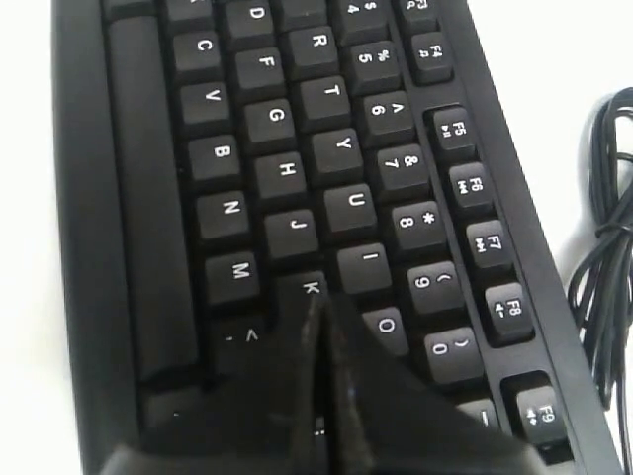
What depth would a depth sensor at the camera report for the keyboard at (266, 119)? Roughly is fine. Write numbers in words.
sixteen centimetres

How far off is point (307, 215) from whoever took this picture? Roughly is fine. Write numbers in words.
fifteen centimetres

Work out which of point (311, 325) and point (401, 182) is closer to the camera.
point (311, 325)

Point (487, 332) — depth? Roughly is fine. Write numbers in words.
fourteen centimetres

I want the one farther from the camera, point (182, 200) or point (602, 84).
point (602, 84)

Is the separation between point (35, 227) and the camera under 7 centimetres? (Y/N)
N

